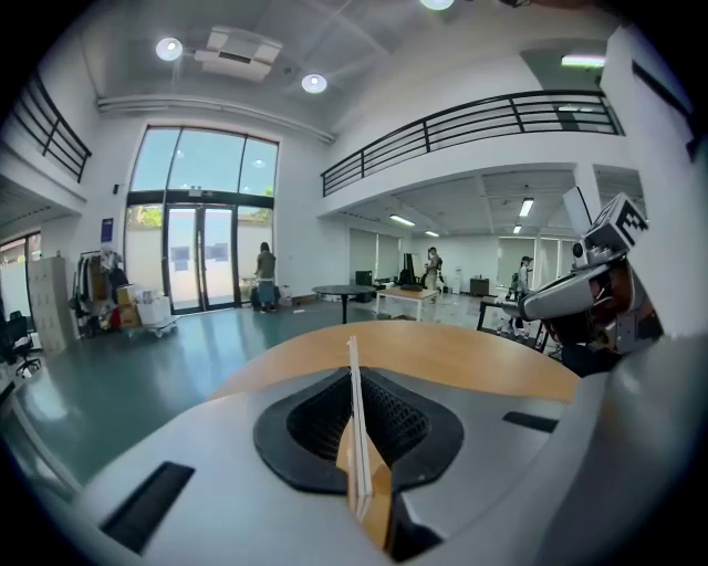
<question>Depth of the spot at (x=457, y=181) from the viewer, in feet?</question>
<answer>The camera is 7.8 ft from the spot at (x=457, y=181).</answer>
<question>farther from camera: the spot at (x=261, y=218) or the spot at (x=320, y=199)?</question>
<answer>It would be the spot at (x=320, y=199).</answer>
<question>Checking: how far is the spot at (x=412, y=327) from my camera right now, in feet?</question>
<answer>Approximately 2.2 ft.</answer>
<question>closer one? the spot at (x=424, y=325) / the spot at (x=344, y=243)</question>
<answer>Pretty sure it's the spot at (x=424, y=325).</answer>
<question>is the spot at (x=279, y=206) closer than 18 ft to the camera</question>
<answer>yes</answer>
